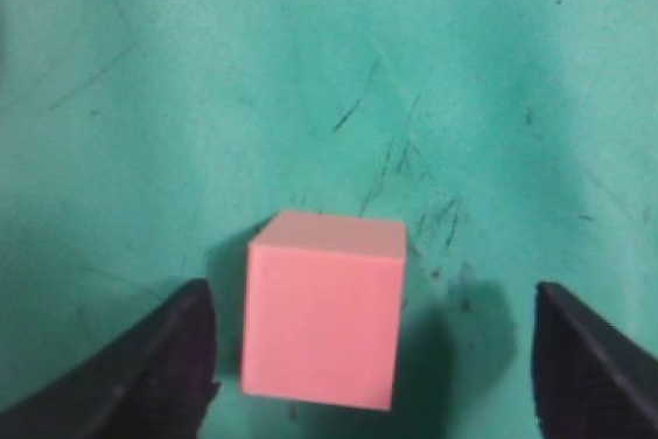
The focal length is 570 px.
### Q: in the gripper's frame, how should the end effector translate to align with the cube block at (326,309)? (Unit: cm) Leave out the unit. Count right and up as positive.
-0.9, -0.2

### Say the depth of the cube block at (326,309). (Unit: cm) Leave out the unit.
11.5

